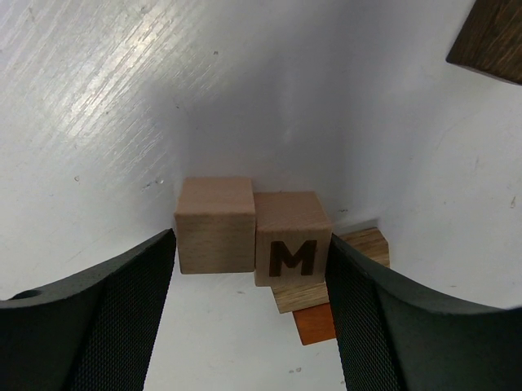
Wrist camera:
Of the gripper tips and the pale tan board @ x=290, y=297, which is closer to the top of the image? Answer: The gripper tips are nearer the top of the image than the pale tan board @ x=290, y=297.
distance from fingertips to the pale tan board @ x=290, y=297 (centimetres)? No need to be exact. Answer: The fingertips are 4 cm from the pale tan board @ x=290, y=297.
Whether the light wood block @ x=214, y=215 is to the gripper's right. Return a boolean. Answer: false
